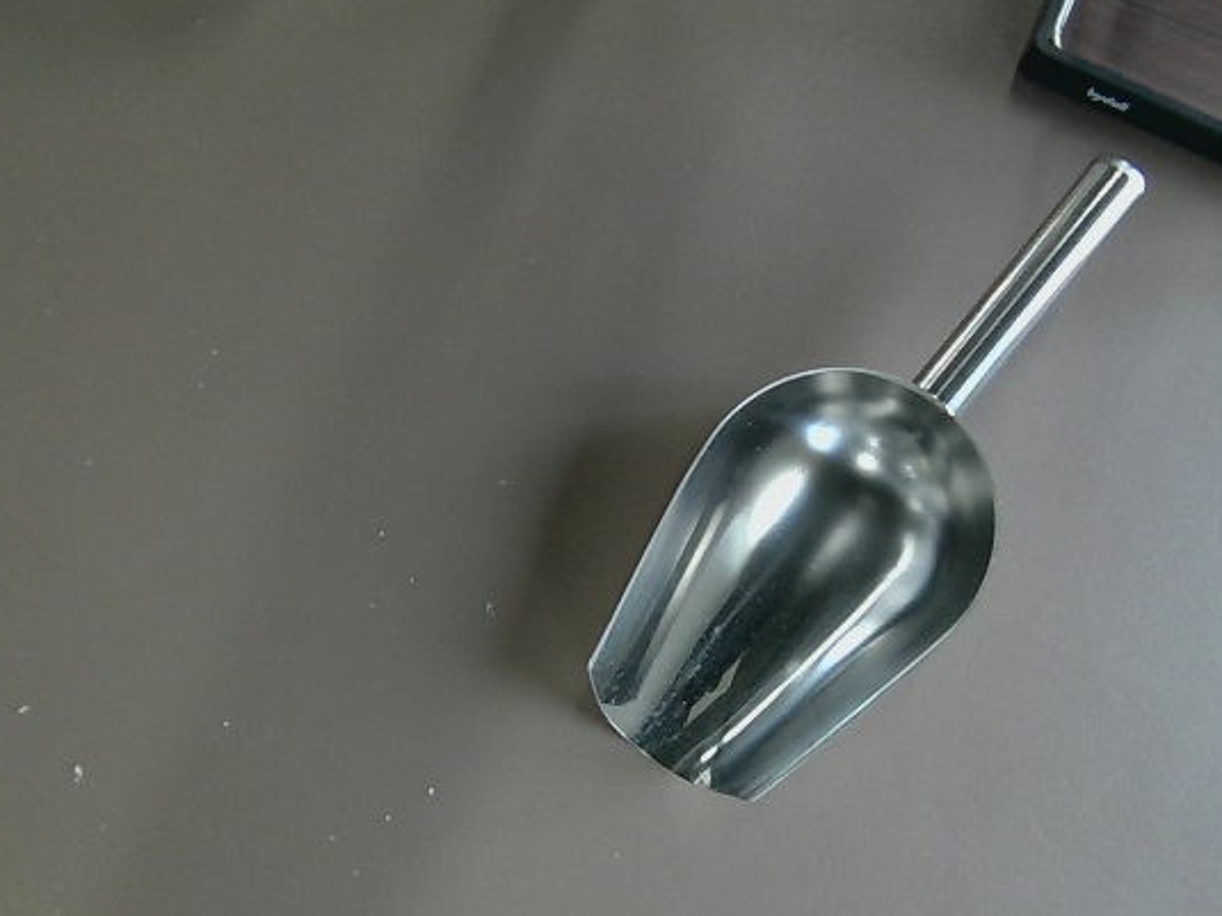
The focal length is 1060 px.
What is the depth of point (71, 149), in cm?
35.3
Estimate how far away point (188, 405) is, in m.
0.351
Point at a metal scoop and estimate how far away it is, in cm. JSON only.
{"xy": [818, 551], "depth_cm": 34.0}
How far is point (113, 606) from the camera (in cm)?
34.5
